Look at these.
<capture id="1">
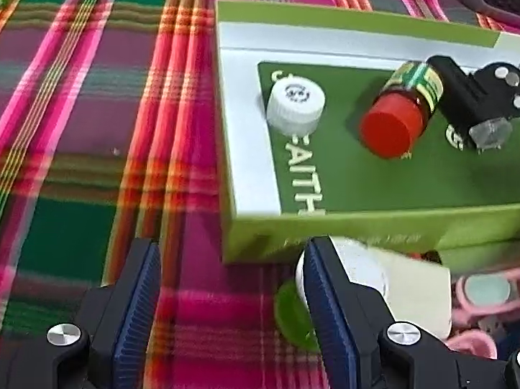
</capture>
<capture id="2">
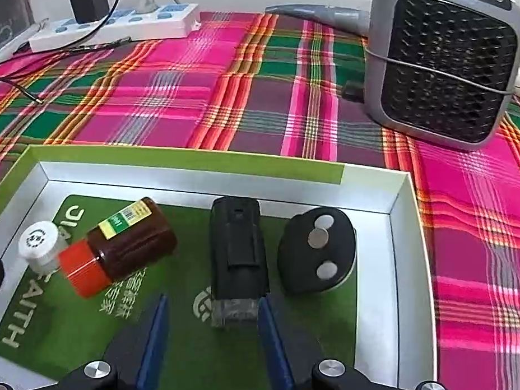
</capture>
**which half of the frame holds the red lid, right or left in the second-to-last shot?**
right

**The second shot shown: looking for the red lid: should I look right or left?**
left

